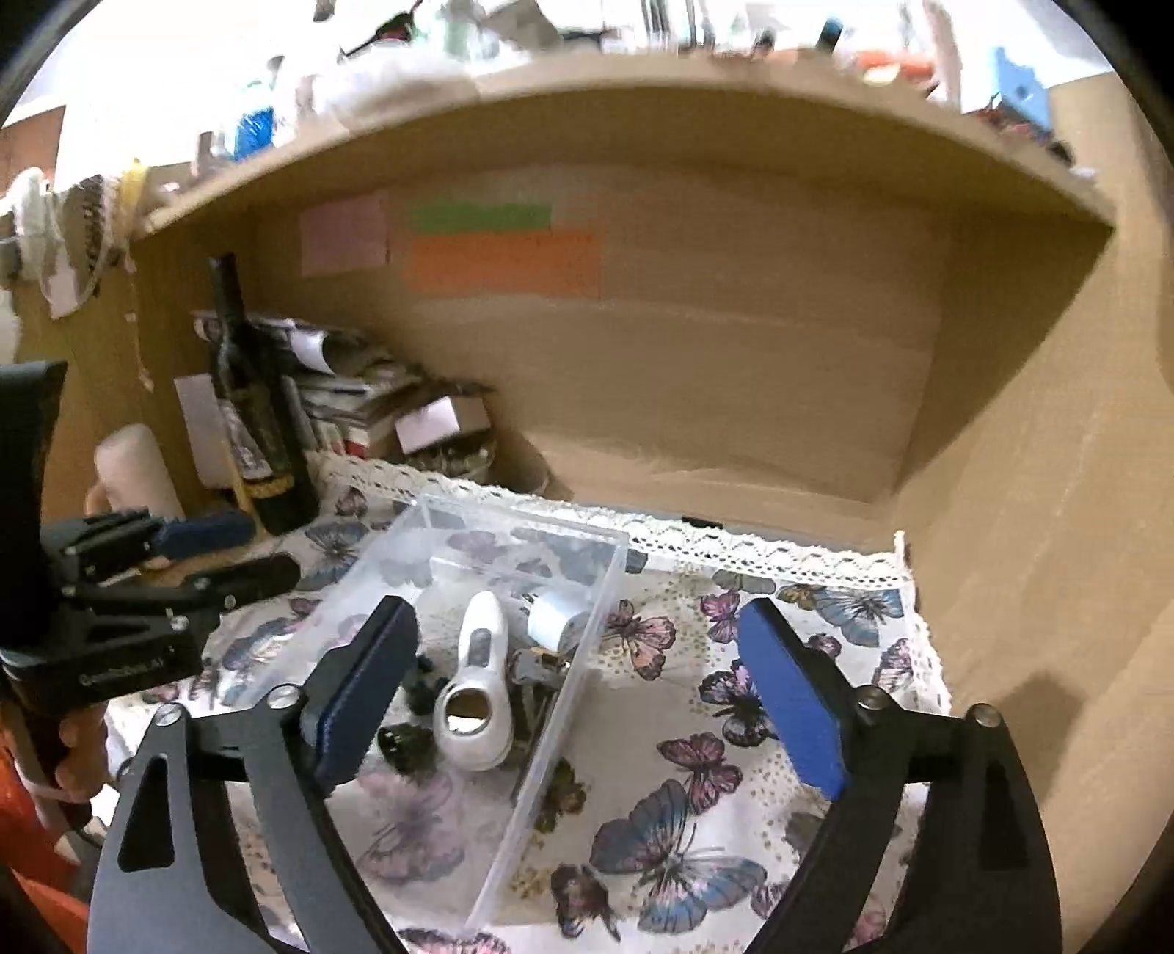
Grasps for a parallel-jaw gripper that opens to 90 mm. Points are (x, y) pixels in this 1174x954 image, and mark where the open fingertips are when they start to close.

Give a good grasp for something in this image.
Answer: [[445, 674], [524, 674]]

